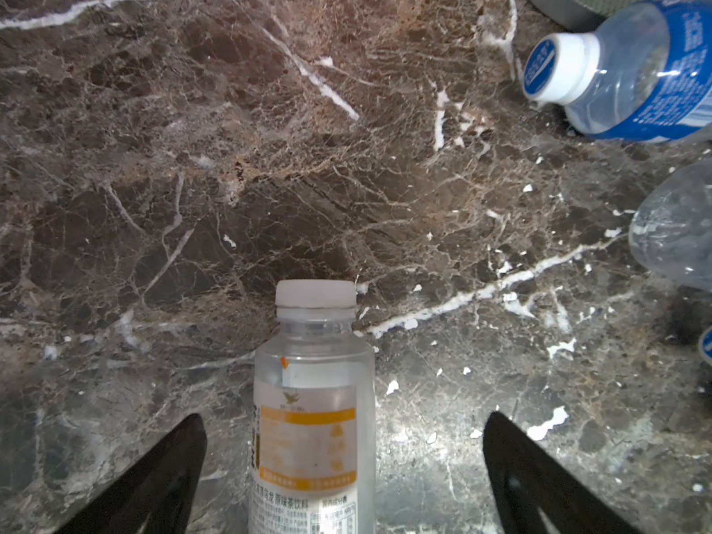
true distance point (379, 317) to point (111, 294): 0.158m
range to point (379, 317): 0.183m
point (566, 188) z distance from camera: 0.201m
